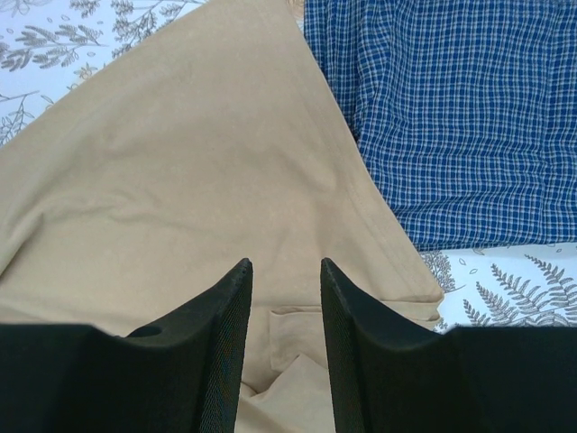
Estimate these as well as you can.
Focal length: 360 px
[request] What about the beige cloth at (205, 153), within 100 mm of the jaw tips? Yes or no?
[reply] no
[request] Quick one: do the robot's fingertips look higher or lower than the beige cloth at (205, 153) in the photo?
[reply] lower
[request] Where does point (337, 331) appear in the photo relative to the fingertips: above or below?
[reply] below
